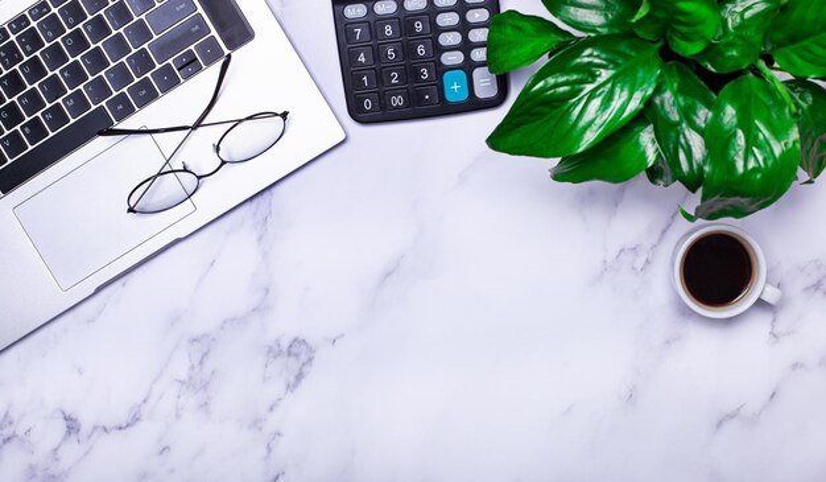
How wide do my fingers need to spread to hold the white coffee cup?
70 millimeters
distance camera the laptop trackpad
1095 millimeters
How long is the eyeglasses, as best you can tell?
142 millimeters
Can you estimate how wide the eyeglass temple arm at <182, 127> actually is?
4 millimeters
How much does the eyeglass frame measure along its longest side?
141 millimeters
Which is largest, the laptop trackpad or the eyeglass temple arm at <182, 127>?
the eyeglass temple arm
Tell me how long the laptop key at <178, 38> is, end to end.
46 millimeters
